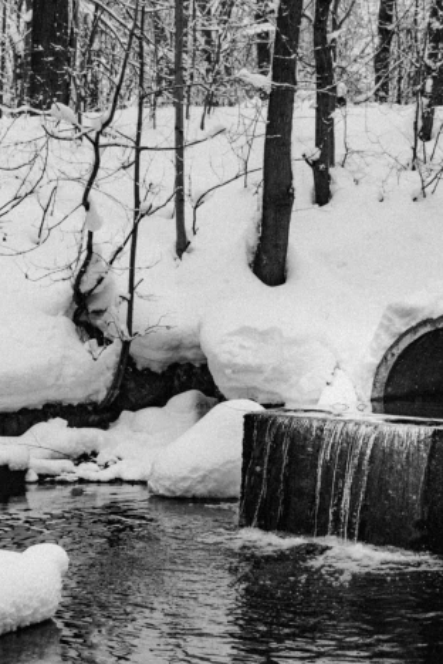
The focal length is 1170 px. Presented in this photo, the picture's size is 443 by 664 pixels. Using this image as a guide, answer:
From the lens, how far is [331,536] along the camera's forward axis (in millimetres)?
8780

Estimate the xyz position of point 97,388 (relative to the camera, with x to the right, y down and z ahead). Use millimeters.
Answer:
(-1246, 570, 11832)

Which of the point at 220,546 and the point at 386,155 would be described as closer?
the point at 220,546

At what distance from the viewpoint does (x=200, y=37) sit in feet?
56.8

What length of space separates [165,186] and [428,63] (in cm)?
358

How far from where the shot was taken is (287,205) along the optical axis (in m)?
12.6

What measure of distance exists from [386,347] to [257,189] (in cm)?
388

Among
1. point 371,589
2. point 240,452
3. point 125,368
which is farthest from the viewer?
point 125,368

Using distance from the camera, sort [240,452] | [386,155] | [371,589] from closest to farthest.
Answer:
[371,589] → [240,452] → [386,155]

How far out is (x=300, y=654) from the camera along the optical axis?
5840mm

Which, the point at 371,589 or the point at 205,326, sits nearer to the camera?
the point at 371,589

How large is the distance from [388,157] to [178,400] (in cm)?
494

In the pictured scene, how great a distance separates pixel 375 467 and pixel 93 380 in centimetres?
402

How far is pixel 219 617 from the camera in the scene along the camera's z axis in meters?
6.47

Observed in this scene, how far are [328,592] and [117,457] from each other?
4503 mm

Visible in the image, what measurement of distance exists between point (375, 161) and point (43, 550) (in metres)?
9.49

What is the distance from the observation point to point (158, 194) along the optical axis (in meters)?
13.9

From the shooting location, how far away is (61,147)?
15.7 meters

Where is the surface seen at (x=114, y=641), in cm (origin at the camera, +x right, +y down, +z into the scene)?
(-55, 158, 604)

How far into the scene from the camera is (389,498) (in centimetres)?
849

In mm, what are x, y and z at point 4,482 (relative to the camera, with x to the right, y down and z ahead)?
(-1941, 1350, 10626)

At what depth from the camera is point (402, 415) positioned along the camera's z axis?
9673mm

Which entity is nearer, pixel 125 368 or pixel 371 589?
pixel 371 589
